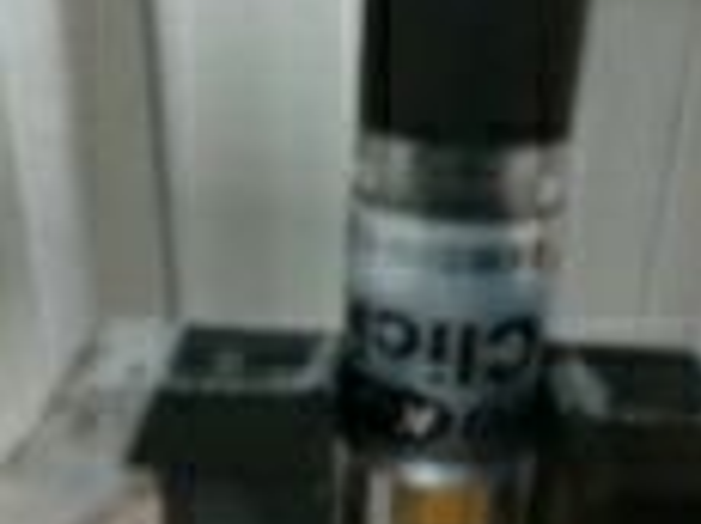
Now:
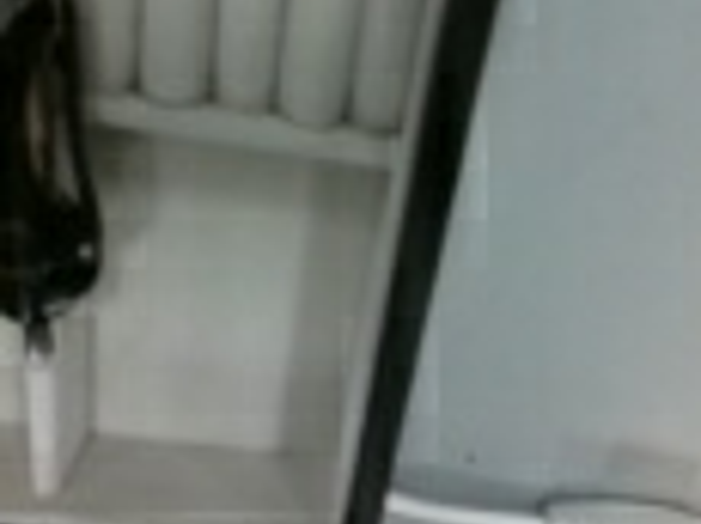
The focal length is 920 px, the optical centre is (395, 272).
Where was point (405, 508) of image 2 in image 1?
out of view
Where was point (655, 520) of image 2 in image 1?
out of view
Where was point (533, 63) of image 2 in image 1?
out of view
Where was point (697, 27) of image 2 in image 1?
out of view
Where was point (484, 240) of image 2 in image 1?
out of view
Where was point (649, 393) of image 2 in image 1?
out of view
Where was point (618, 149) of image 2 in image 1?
out of view
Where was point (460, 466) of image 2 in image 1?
out of view
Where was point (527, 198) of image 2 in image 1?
out of view
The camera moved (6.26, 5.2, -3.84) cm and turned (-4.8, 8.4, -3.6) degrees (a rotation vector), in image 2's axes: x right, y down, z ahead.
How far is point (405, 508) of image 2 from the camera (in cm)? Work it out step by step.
Match in image 1: out of view, so can't triangulate
Depth ~ 30.1 cm
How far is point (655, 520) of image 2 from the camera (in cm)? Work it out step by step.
Match in image 1: out of view, so can't triangulate
Depth ~ 30.1 cm
